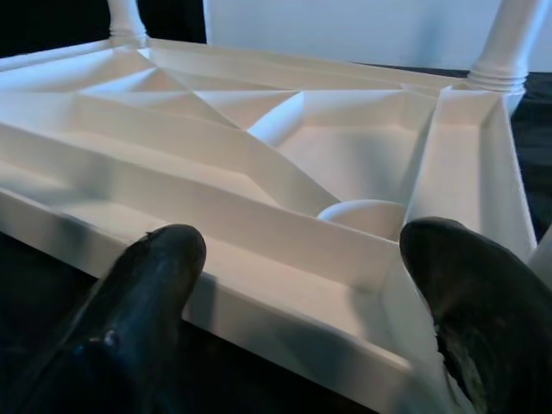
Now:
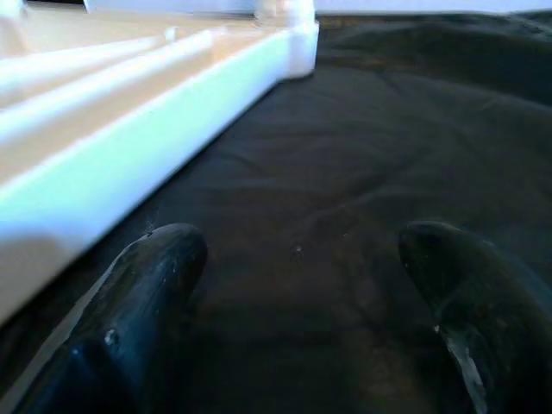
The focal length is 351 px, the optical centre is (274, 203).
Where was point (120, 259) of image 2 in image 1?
on the gripper
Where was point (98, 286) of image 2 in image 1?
on the gripper
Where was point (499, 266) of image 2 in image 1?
on the gripper
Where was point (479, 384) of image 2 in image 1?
on the gripper
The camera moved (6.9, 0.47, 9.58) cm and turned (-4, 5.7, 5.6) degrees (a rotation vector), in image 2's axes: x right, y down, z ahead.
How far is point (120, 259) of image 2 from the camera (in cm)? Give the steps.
Match in image 1: it moves with the camera, so can't triangulate
Depth by eye ≈ 7.5 cm
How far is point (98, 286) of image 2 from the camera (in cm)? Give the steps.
Match in image 1: it moves with the camera, so can't triangulate
Depth by eye ≈ 6.7 cm
